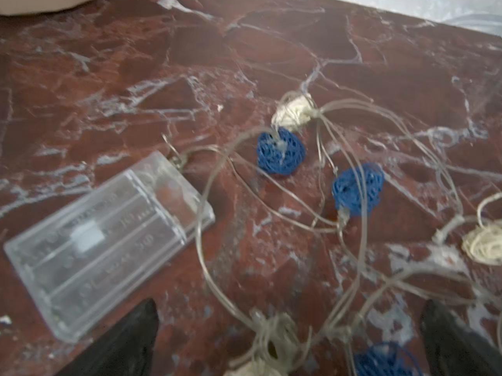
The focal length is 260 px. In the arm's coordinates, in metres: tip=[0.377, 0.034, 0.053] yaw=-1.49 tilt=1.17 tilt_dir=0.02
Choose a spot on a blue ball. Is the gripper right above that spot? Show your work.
Blue ball: pixel (281, 155)
Going straight down, the gripper lands at: (275, 332)
Offset right in the picture ≈ -0.002 m
Offset up in the picture ≈ 0.088 m
Picture right, in the arm's axes = (cos(yaw), sin(yaw)) = (cos(-1.49), sin(-1.49)) = (0.081, -0.997)
Picture up, in the arm's axes = (-sin(yaw), cos(yaw)) = (0.997, 0.081)
Move = offset right × picture right + offset up × picture up = -0.002 × (0.081, -0.997) + 0.088 × (0.997, 0.081) = (0.088, 0.009) m
Goal = tip + move = (0.377, 0.034) + (0.088, 0.009) = (0.465, 0.043) m
Length of the move = √(0.088² + 0.009²) = 0.088 m
Lined up (within 0.02 m)? 0.088 ≥ 0.02, so no
